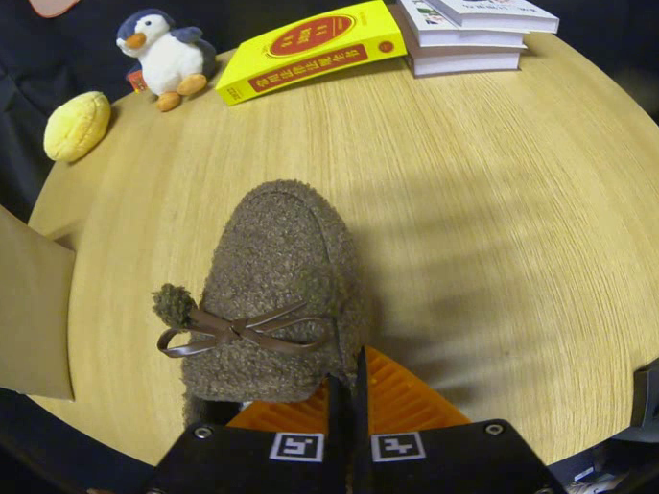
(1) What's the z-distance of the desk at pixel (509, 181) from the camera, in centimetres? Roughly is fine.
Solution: approximately 24 centimetres
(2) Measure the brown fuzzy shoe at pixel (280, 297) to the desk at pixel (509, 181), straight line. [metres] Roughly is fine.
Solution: approximately 0.23 metres
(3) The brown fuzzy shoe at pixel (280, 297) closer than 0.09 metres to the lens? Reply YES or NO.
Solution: NO
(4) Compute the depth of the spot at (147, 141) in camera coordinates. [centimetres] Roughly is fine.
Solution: approximately 41 centimetres
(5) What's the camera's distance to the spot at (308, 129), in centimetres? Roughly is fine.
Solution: approximately 32 centimetres
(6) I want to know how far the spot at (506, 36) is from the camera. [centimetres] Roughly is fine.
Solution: approximately 24 centimetres
